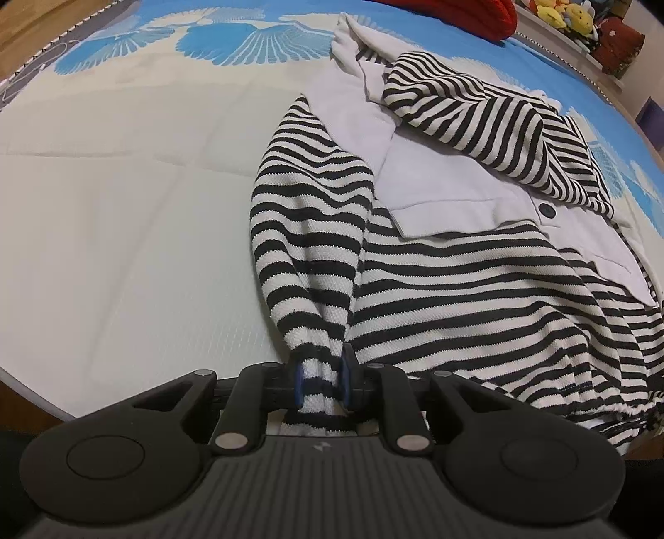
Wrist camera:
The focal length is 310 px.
the cream quilted bedcover @ (125, 228) camera distance: 19.0 cm
the point at (321, 113) depth from viewpoint: 25.8 cm
depth reading for the point at (551, 137): 29.2 cm
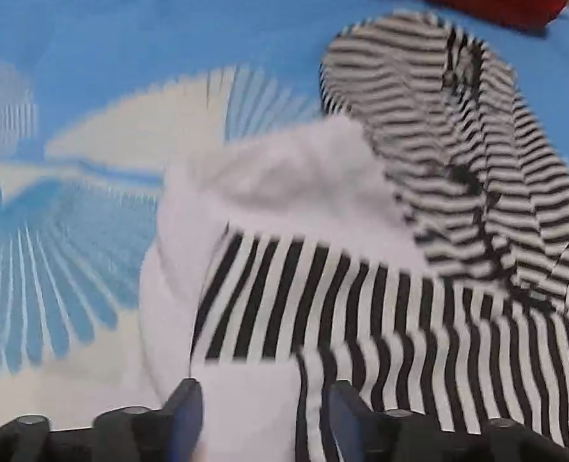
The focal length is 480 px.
the black-and-white striped garment @ (408, 309) camera distance: 28.9 cm
the point at (361, 219) depth from viewpoint: 32.3 cm
depth reading for the striped hood @ (446, 148): 38.4 cm
